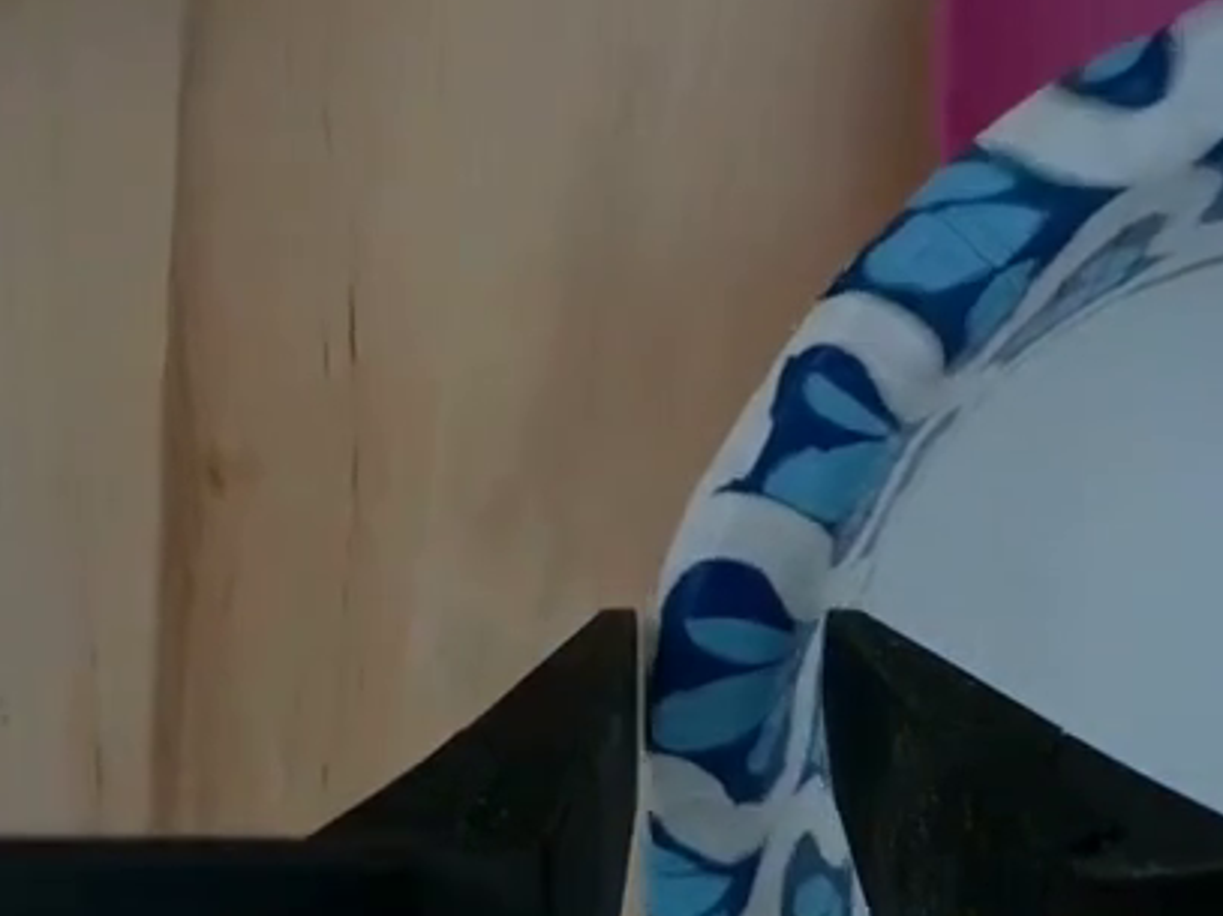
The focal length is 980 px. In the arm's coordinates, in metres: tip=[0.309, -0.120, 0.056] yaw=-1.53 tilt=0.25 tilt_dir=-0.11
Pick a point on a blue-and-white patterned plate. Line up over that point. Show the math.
Blue-and-white patterned plate: pixel (1176, 427)
Spot straight below the gripper: (748, 666)
Error right in the picture ≈ 0.069 m
Error up in the picture ≈ 0.025 m
Picture right, in the arm's axes = (cos(yaw), sin(yaw)) = (cos(-1.53), sin(-1.53)) = (0.041, -0.999)
Picture up, in the arm's axes = (-sin(yaw), cos(yaw)) = (0.999, 0.041)
Move = error right × picture right + error up × picture up = 0.069 × (0.041, -0.999) + 0.025 × (0.999, 0.041) = (0.028, -0.068) m
Target = tip + move = (0.309, -0.120) + (0.028, -0.068) = (0.337, -0.188) m
Distance to move = √(0.028² + (-0.068)²) = 0.074 m
Lined up before moving (within 0.02 m)? 0.074 ≥ 0.02, so no
